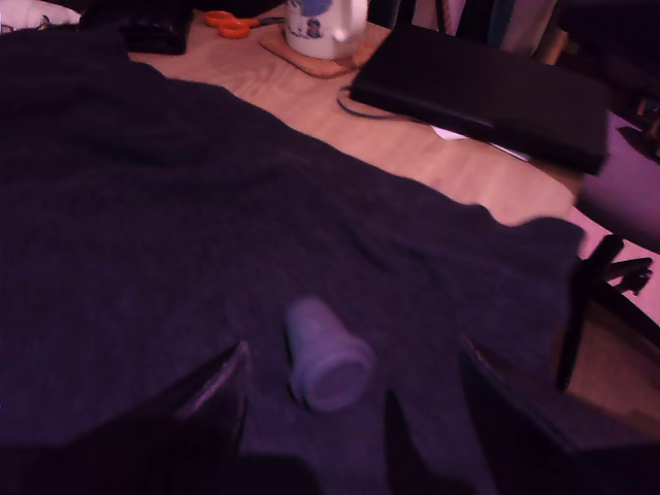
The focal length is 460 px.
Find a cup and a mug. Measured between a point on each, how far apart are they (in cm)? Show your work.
Cup: pixel (333, 361), depth: about 17.8 cm
Mug: pixel (322, 28), depth: about 41.3 cm
Difference across the image: about 24.0 cm
Depth difference = 41.3 - 17.8 = 23.5 cm
Straight-line distance = sqrt(difference across the image^2 + depth difference^2) = sqrt(24.0^2 + 23.5^2) = 33.6 cm
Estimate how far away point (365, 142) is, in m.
0.36
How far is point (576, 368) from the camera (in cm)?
105.7
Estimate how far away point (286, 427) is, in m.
0.19
